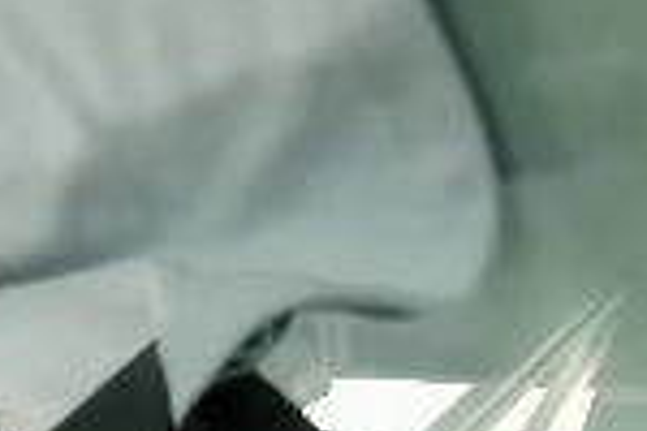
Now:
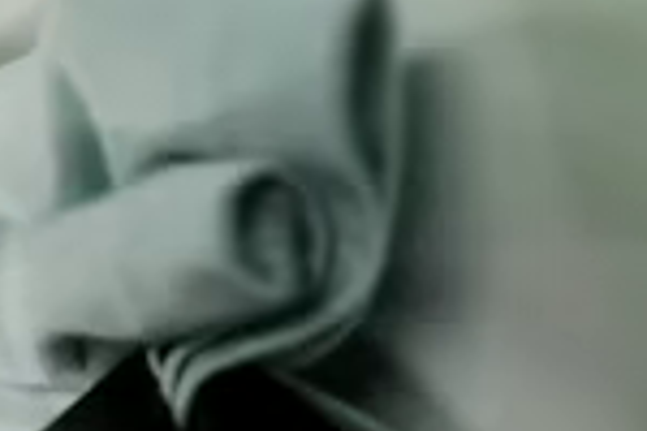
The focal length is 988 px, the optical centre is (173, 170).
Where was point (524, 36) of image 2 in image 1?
out of view
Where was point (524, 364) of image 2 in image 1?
out of view
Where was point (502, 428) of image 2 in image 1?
out of view
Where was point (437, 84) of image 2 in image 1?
out of view
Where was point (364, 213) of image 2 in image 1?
out of view
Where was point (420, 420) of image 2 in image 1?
out of view
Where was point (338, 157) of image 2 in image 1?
out of view
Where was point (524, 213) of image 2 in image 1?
out of view
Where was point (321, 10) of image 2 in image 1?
out of view
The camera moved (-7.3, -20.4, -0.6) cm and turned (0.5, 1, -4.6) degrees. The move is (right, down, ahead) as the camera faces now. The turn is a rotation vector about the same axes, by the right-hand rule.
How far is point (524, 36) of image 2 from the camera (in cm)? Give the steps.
In image 1: out of view, so can't triangulate
Estimated depth ≈ 14.3 cm
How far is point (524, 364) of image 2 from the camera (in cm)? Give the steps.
In image 1: out of view, so can't triangulate
Estimated depth ≈ 16.5 cm
